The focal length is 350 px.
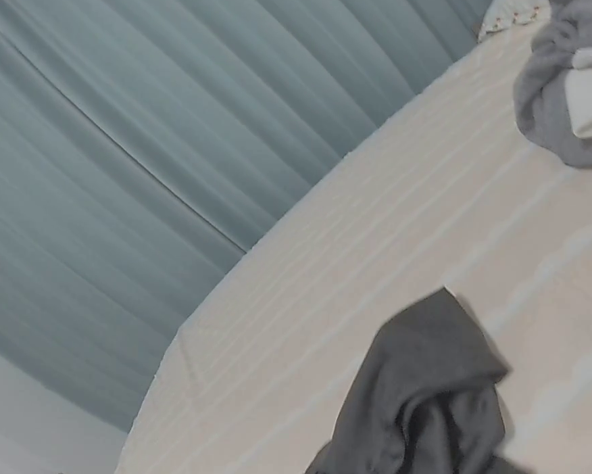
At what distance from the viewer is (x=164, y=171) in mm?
1541

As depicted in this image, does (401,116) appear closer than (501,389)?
No

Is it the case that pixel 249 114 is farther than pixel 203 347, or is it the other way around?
pixel 249 114

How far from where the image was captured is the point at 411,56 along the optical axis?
1.301 meters

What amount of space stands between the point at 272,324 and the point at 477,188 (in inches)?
13.93

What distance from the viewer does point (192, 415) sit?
56.9cm

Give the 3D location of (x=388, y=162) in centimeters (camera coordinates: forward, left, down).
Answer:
(69.4, -17.7, -15.2)

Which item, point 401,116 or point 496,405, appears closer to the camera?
point 496,405

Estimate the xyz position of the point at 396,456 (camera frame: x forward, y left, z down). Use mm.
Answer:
(165, -50, 121)

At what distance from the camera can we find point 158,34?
1342 millimetres

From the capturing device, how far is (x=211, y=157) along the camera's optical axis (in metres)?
1.509

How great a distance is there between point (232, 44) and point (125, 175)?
0.687 meters

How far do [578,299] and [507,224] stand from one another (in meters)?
0.115

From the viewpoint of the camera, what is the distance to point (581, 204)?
0.205 metres

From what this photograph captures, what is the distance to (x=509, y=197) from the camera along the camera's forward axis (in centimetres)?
28.4

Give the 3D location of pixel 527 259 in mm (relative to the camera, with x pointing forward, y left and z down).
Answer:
(213, -161, 11)

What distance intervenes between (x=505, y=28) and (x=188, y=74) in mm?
1123

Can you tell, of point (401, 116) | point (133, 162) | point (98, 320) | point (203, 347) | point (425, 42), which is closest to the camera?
point (203, 347)

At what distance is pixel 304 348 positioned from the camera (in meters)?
0.395

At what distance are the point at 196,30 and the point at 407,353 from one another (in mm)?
1503

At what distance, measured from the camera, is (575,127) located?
20.6 centimetres

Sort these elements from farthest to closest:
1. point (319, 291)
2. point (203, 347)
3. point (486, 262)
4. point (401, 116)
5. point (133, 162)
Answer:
1. point (133, 162)
2. point (401, 116)
3. point (203, 347)
4. point (319, 291)
5. point (486, 262)

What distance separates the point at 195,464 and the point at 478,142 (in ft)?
1.903
